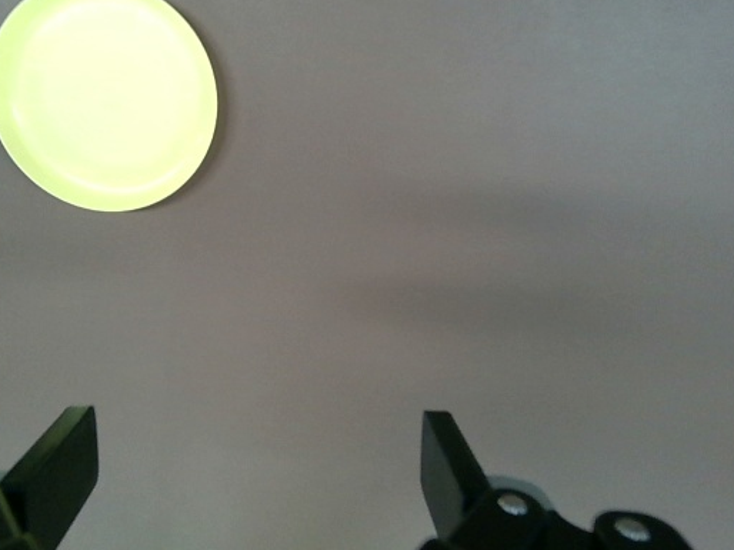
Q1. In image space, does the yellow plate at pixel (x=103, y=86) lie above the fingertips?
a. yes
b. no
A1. a

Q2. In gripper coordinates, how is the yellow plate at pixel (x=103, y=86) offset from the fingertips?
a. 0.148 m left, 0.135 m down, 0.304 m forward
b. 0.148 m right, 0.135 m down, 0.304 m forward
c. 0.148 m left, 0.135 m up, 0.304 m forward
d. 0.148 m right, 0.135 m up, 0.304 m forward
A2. c

